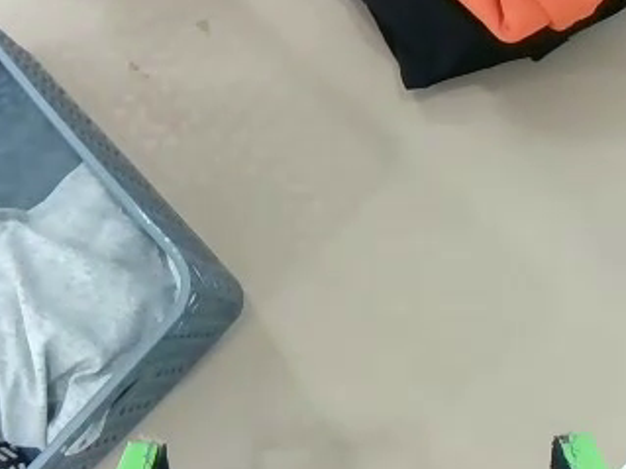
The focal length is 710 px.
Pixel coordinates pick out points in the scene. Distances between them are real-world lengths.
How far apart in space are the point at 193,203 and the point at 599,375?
0.941ft

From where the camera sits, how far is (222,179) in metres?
0.471

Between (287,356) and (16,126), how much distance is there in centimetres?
27.0

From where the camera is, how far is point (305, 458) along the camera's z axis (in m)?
0.436

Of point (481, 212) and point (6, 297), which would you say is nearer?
point (6, 297)

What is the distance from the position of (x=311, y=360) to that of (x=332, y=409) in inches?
1.34

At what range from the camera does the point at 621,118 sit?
1.394 ft

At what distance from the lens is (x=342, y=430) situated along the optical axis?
0.433m

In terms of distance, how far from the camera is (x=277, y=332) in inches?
17.71

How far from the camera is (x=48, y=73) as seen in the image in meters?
0.496

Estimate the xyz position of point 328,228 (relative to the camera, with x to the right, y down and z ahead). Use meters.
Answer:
(0.010, -0.004, 0.452)

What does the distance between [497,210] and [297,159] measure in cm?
13.4

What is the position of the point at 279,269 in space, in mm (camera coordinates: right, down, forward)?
(-22, 23, 455)

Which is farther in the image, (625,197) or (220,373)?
(220,373)

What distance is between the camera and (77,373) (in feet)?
1.189

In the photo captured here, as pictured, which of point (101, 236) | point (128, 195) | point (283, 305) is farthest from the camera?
point (283, 305)

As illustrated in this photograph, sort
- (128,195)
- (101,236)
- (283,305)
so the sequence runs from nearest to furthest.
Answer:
(128,195) < (101,236) < (283,305)

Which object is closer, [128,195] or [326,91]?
[128,195]

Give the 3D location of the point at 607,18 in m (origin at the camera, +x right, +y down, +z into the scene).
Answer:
(0.198, -0.146, 0.434)

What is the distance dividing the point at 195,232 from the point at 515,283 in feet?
0.691

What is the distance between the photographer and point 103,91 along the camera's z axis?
49.9cm

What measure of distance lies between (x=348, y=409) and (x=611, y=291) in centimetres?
18.0

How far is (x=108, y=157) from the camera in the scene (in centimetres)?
41.7
